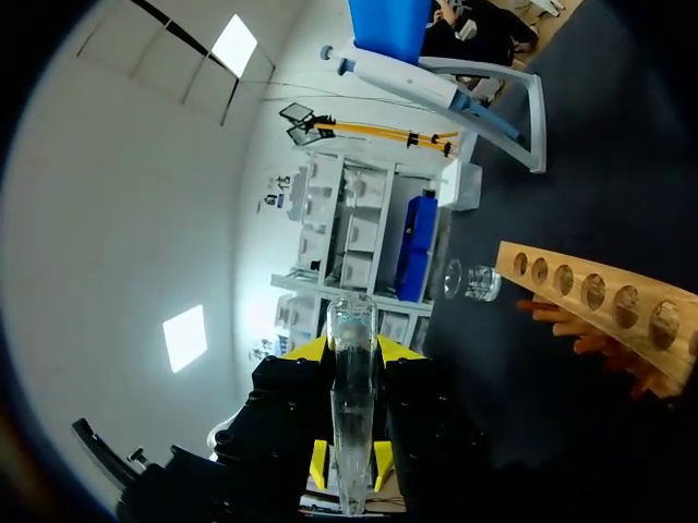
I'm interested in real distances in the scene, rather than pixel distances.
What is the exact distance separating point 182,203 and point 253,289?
1.348m

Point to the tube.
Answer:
[351,393]

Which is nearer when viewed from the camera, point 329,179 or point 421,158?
point 329,179

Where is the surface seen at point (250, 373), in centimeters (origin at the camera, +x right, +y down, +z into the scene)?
(-149.3, 171.0, 276.5)

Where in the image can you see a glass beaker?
(474, 281)

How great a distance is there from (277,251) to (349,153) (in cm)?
133.5

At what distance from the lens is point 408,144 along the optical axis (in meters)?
1.542

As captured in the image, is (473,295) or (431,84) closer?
(431,84)

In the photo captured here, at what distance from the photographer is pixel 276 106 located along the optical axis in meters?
2.256

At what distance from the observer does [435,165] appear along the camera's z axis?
2127 millimetres

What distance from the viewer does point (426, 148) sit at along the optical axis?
2125 mm

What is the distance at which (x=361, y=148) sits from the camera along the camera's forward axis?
7.256 ft

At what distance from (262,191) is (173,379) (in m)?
2.342

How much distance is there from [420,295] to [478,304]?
146.2 cm

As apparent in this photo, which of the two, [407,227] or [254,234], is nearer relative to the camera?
[407,227]

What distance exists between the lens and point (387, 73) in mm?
168

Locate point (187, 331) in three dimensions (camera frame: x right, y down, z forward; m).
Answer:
(-1.690, 0.781, 1.789)

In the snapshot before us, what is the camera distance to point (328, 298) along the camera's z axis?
1.908m

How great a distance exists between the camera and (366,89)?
213.0cm
